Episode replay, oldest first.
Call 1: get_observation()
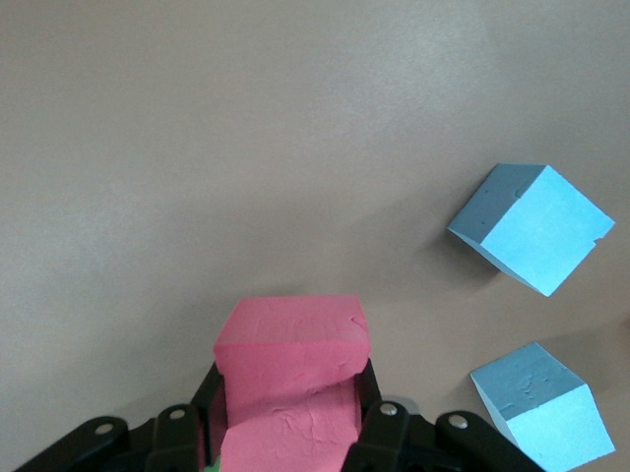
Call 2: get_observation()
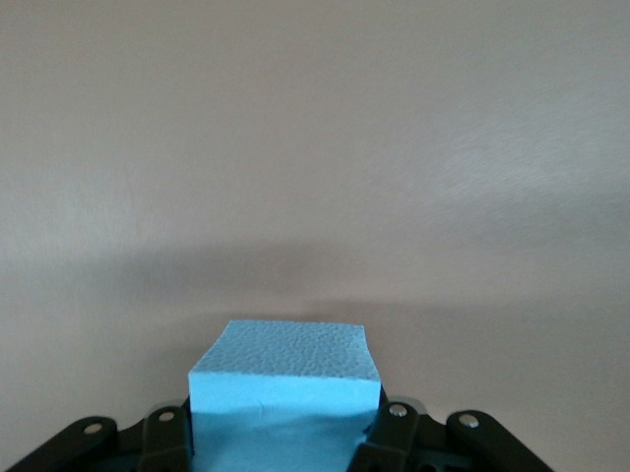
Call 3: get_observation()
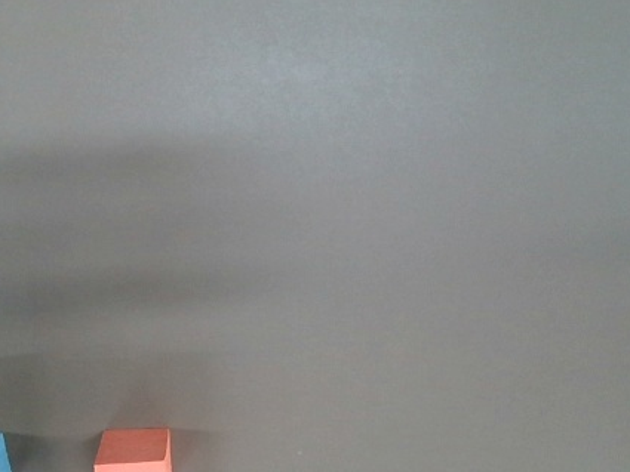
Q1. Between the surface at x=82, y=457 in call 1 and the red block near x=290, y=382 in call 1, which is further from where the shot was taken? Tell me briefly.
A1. The red block near x=290, y=382 in call 1 is the farther one.

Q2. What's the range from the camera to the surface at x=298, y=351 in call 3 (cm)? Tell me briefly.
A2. About 53.5 centimeters from the camera.

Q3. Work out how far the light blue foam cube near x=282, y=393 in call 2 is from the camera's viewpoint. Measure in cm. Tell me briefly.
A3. About 11.0 centimeters.

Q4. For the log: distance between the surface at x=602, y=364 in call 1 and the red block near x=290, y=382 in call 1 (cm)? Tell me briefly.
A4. Approximately 31.0 centimeters.

